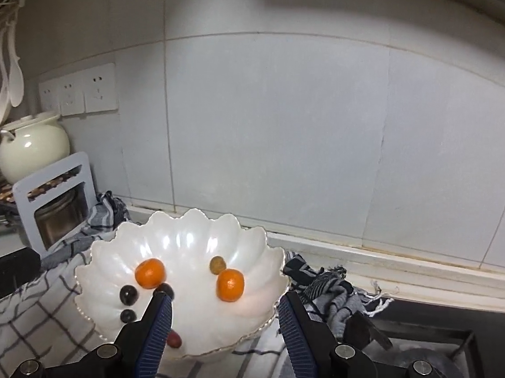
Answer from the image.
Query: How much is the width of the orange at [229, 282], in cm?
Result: ~3.6 cm
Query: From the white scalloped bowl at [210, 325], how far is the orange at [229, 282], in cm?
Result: ~6.2 cm
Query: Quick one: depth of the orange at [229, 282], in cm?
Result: ~35.7 cm
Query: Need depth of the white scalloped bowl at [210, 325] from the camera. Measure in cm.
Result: ~33.8 cm
